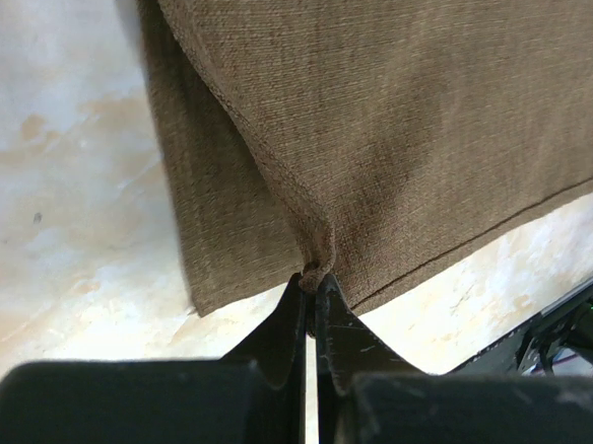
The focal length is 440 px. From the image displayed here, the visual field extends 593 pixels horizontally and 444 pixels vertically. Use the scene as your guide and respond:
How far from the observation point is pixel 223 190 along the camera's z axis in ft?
0.497

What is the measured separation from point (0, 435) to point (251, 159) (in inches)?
5.01

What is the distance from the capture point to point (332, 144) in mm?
160

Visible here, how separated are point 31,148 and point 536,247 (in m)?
0.345

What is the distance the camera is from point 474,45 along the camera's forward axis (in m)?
0.182

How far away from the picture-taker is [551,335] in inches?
17.85

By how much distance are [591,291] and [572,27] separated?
1.231 feet

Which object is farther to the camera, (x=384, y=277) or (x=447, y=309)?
(x=447, y=309)

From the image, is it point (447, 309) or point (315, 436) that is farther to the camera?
point (447, 309)

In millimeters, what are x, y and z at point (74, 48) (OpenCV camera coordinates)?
(-54, -42, 108)

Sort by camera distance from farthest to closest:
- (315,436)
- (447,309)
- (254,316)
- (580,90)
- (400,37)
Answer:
1. (447,309)
2. (580,90)
3. (254,316)
4. (400,37)
5. (315,436)

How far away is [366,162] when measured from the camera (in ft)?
0.565

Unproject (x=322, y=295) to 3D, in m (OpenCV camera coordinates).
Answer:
(0.007, 0.020, 0.120)

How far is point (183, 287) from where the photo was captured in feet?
0.539

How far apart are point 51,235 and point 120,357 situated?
5.9 centimetres

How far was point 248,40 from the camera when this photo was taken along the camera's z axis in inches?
5.12

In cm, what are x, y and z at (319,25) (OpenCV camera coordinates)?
(0.7, -6.2, 14.0)

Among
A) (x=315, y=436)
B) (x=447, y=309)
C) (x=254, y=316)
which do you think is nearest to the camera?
(x=315, y=436)

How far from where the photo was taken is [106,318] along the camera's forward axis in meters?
0.152

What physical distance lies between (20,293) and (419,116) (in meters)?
0.154

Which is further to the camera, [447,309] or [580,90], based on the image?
[447,309]

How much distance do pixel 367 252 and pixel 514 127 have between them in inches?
4.16

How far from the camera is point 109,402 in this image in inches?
1.26
